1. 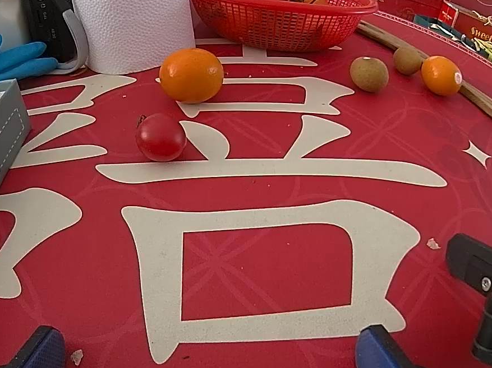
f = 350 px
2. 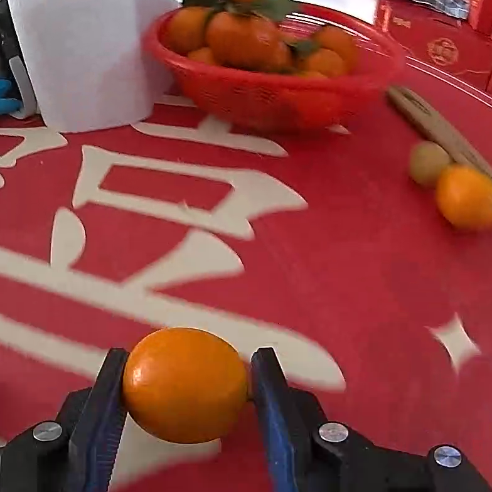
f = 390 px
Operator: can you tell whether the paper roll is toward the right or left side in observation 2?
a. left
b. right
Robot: a
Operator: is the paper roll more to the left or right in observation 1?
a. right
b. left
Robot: b
